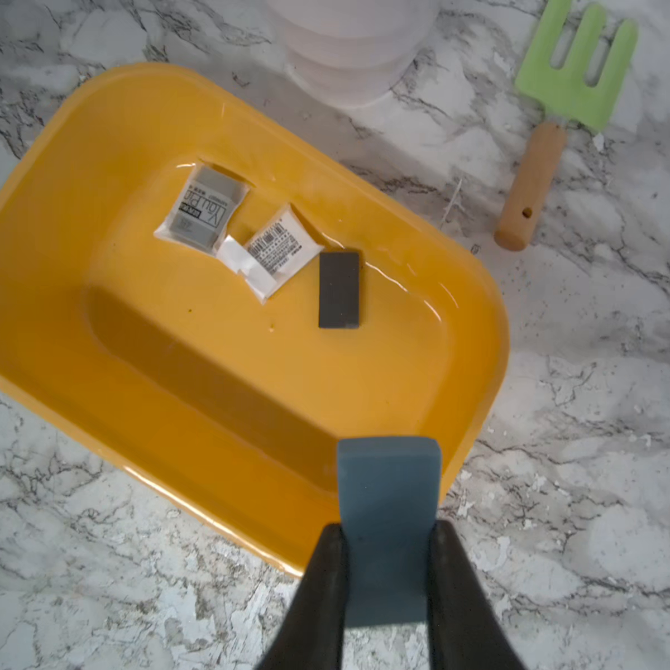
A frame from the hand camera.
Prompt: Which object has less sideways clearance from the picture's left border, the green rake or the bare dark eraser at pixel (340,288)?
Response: the bare dark eraser

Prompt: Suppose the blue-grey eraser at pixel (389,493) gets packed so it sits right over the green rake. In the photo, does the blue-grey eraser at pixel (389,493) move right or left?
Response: right

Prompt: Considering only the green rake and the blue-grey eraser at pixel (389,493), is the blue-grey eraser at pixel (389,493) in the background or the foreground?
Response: the foreground

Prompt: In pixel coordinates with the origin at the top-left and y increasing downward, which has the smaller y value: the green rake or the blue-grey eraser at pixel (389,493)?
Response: the green rake

